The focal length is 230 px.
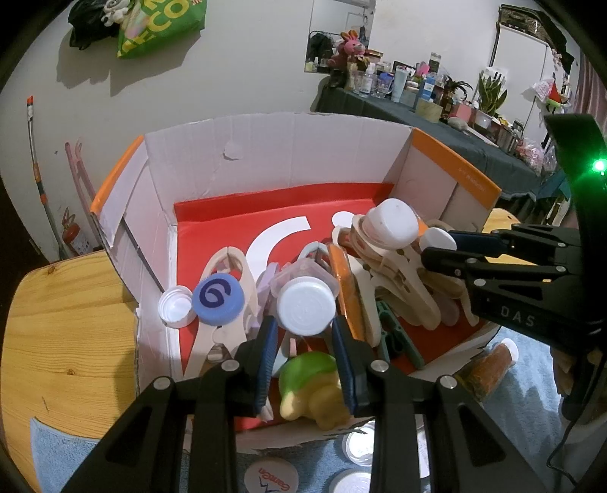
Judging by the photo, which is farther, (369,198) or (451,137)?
(451,137)

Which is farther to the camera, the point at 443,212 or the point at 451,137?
the point at 451,137

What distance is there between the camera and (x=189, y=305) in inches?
6.14

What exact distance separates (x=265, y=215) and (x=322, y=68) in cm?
97.1

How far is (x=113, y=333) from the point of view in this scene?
0.473 feet

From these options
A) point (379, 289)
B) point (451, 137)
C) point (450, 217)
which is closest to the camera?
point (379, 289)

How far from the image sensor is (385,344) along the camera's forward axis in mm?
145

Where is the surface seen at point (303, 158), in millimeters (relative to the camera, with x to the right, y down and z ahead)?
(-1, -102, 212)

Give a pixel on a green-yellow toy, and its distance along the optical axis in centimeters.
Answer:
[310,386], 10.2 centimeters

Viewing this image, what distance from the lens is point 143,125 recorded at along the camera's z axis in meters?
0.669

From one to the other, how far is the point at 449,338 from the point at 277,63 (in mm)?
1051

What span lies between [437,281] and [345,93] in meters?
0.845

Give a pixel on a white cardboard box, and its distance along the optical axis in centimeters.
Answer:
(266,151), 19.4 centimeters

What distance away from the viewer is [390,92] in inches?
29.20

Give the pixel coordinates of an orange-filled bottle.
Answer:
(489,363)

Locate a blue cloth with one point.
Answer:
(57, 451)

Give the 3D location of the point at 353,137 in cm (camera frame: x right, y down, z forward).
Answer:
(4.9, -12.7, 20.7)

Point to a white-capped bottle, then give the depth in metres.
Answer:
(305, 308), 0.117 metres

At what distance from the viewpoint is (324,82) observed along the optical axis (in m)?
0.808

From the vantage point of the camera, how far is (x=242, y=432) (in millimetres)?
111

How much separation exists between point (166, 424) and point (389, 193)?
307 mm

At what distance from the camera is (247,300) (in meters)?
0.129
